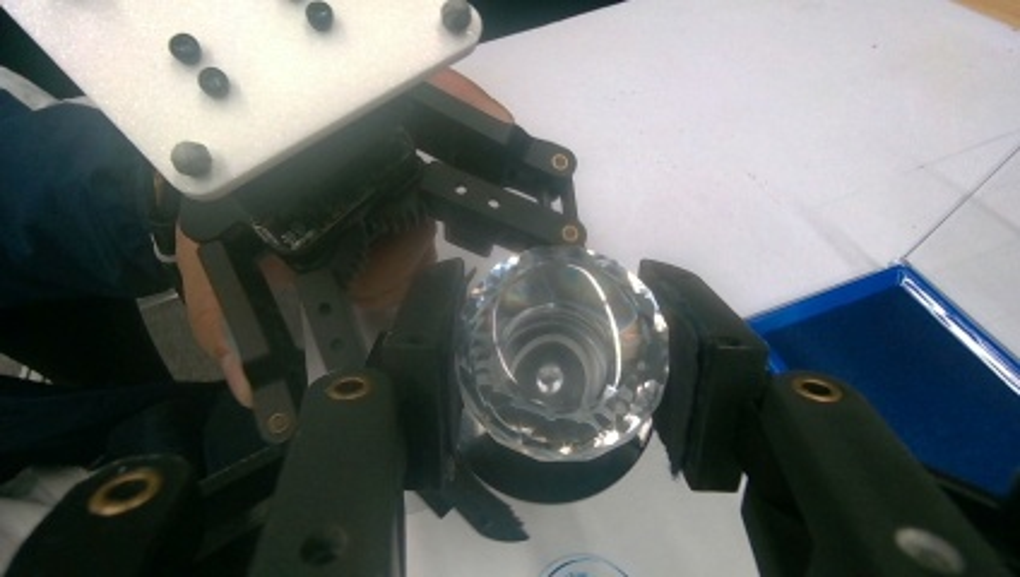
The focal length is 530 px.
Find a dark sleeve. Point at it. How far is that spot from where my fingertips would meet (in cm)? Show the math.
Where the fingertips would meet: pixel (550, 318), depth ~ 11.2 cm
Dark sleeve: pixel (75, 174), depth ~ 20.2 cm
Ahead = object depth - fingertip depth = 20.2 - 11.2 = 9.0 cm
Right of the fingertips ~ -17.7 cm
Down from the fingertips ~ -5.1 cm
Straight-line distance = sqrt(ahead**2 + right**2 + down**2) = sqrt(9.0**2 + (-17.7)**2 + (-5.1)**2) = 20.5 cm
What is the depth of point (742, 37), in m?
0.389
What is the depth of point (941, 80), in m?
0.328
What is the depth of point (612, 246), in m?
0.278
